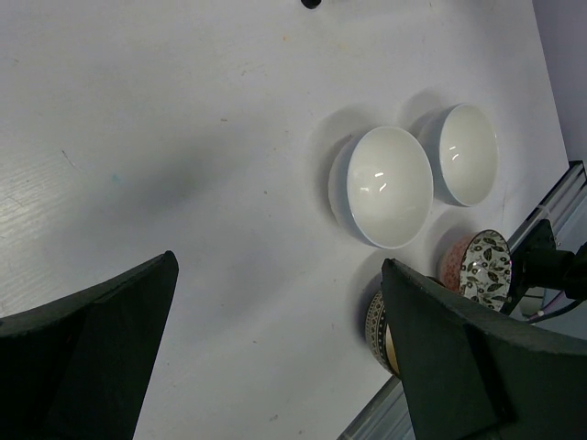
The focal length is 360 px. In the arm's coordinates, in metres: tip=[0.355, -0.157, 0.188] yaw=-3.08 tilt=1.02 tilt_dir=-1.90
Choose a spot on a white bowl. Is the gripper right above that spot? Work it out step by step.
White bowl: at (380, 182)
Going straight down, the gripper lands at: (176, 246)
Gap right in the picture ≈ 0.215 m
Gap up in the picture ≈ 0.068 m
Picture right, in the arm's axes = (cos(yaw), sin(yaw)) = (cos(-3.08), sin(-3.08)) = (-0.998, -0.062)
Picture up, in the arm's axes = (-sin(yaw), cos(yaw)) = (0.062, -0.998)
Move = gap right * picture right + gap up * picture up = 0.215 * (-0.998, -0.062) + 0.068 * (0.062, -0.998) = (-0.210, -0.081) m
Target = tip + move = (0.355, -0.157) + (-0.210, -0.081) = (0.145, -0.238) m
Distance to move = sqrt((-0.210)^2 + (-0.081)^2) = 0.225 m
Lined up (within 0.02 m)? 0.225 >= 0.02, so no
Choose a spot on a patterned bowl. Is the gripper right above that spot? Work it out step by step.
Patterned bowl: at (475, 266)
Going straight down, the gripper lands at: (176, 246)
Gap right in the picture ≈ 0.407 m
Gap up in the picture ≈ -0.034 m
Picture right, in the arm's axes = (cos(yaw), sin(yaw)) = (cos(-3.08), sin(-3.08)) = (-0.998, -0.062)
Picture up, in the arm's axes = (-sin(yaw), cos(yaw)) = (0.062, -0.998)
Move = gap right * picture right + gap up * picture up = 0.407 * (-0.998, -0.062) + (-0.034) * (0.062, -0.998) = (-0.408, 0.009) m
Target = tip + move = (0.355, -0.157) + (-0.408, 0.009) = (-0.053, -0.148) m
Distance to move = sqrt((-0.408)^2 + 0.009^2) = 0.408 m
Lined up (within 0.02 m)? 0.408 >= 0.02, so no
